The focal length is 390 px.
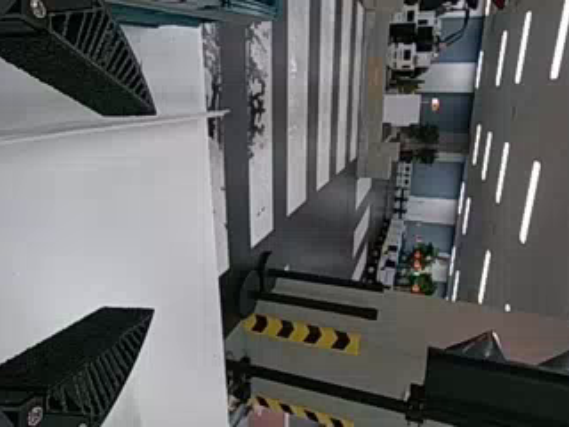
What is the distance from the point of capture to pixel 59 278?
0.370m

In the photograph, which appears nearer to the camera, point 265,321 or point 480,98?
point 265,321

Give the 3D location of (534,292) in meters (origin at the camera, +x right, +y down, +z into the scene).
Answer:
(3.309, 1.050, 5.023)

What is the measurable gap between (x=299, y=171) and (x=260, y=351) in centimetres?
161.6

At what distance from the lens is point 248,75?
2.336m

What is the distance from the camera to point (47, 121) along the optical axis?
1.130 feet

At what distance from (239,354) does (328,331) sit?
2.122 feet

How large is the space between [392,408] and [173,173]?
1.474 metres

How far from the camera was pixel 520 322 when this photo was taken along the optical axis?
2.636m

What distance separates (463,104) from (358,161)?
27.145 ft

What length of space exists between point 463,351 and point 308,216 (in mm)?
2421

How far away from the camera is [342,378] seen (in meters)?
2.517

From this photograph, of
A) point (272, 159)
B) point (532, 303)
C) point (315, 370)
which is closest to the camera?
point (315, 370)

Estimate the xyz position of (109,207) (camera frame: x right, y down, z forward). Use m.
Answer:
(-0.190, -0.007, 0.420)

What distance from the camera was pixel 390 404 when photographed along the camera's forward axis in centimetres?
156.9

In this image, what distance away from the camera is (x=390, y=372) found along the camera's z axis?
94.13 inches

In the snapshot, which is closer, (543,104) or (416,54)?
(543,104)

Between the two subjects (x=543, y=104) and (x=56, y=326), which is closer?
(x=56, y=326)

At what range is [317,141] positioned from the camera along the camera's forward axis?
3.993 metres

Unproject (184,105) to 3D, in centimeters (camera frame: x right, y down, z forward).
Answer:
(-13.8, -14.8, 53.2)

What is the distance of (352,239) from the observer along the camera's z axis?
22.955ft

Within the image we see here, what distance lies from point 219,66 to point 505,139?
295.25 inches

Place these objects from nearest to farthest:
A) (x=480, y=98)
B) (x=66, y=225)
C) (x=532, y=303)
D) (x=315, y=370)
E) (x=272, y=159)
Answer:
(x=66, y=225)
(x=315, y=370)
(x=272, y=159)
(x=532, y=303)
(x=480, y=98)
